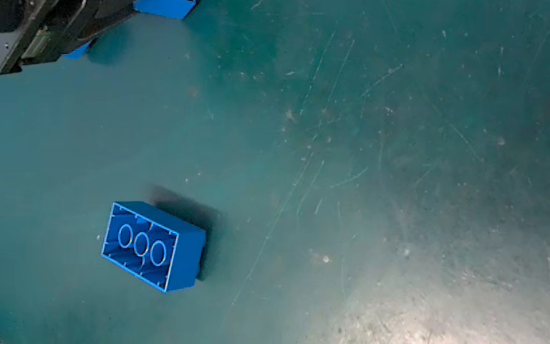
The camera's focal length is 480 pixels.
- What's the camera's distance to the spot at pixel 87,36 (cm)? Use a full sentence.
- The z-distance from the camera to the spot at pixel 87,36 is 30.6 centimeters.
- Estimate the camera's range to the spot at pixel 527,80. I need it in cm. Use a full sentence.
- From the lens, the spot at pixel 527,80 is about 19.0 centimeters away.
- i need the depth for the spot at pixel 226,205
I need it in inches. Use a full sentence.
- Along the camera's viewing axis, the spot at pixel 226,205 is 12.1 inches out.
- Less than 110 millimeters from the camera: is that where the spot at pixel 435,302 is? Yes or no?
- no
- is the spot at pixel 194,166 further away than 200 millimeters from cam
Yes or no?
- yes
